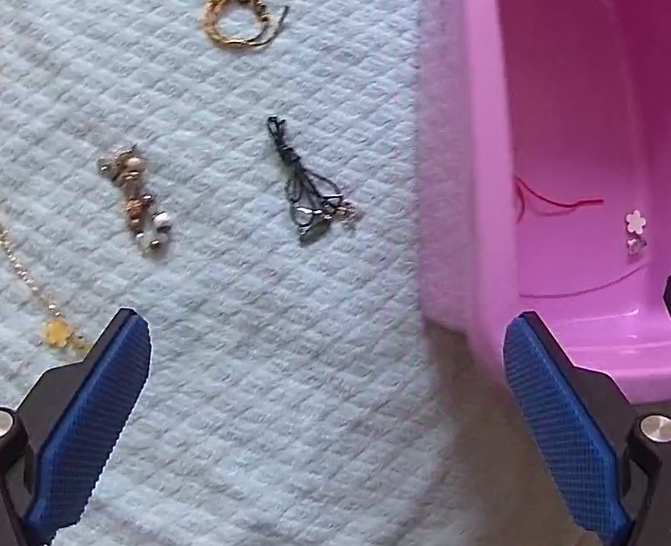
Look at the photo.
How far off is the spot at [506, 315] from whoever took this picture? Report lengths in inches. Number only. 7.2
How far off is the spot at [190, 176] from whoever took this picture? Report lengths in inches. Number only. 14.1
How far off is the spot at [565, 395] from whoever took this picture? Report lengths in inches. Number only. 3.6
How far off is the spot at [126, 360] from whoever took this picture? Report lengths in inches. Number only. 4.3
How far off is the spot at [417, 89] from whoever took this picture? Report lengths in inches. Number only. 15.0
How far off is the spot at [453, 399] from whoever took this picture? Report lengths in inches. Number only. 14.6
